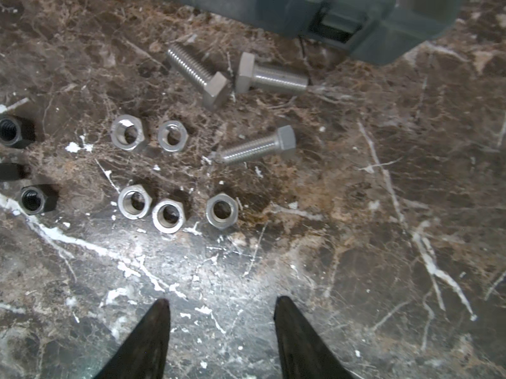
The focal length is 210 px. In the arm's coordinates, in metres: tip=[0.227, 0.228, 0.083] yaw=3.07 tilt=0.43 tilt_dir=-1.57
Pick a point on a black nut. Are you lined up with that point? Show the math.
Black nut: pixel (38, 196)
Where the gripper would land: (226, 253)
Offset right in the picture: about -0.150 m
Offset up in the picture: about 0.041 m
Picture right, in the arm's axes = (cos(yaw), sin(yaw)) = (cos(3.07), sin(3.07)) = (-0.997, 0.072)
Picture up, in the arm's axes = (-sin(yaw), cos(yaw)) = (-0.072, -0.997)
Move = offset right * picture right + offset up * picture up = -0.150 * (-0.997, 0.072) + 0.041 * (-0.072, -0.997) = (0.147, -0.052) m
Goal = tip + move = (0.227, 0.228) + (0.147, -0.052) = (0.374, 0.176) m
Distance to move = sqrt(0.147^2 + (-0.052)^2) = 0.156 m
Lined up (within 0.02 m)? 0.156 >= 0.02, so no
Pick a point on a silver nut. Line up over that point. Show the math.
Silver nut: pixel (222, 217)
Where the gripper would land: (226, 253)
Offset right in the picture: about -0.004 m
Offset up in the picture: about 0.026 m
Picture right, in the arm's axes = (cos(yaw), sin(yaw)) = (cos(3.07), sin(3.07)) = (-0.997, 0.072)
Picture up, in the arm's axes = (-sin(yaw), cos(yaw)) = (-0.072, -0.997)
Move = offset right * picture right + offset up * picture up = -0.004 * (-0.997, 0.072) + 0.026 * (-0.072, -0.997) = (0.002, -0.026) m
Goal = tip + move = (0.227, 0.228) + (0.002, -0.026) = (0.229, 0.202) m
Distance to move = sqrt(0.002^2 + (-0.026)^2) = 0.026 m
Lined up before the move (within 0.02 m)? 0.026 >= 0.02, so no
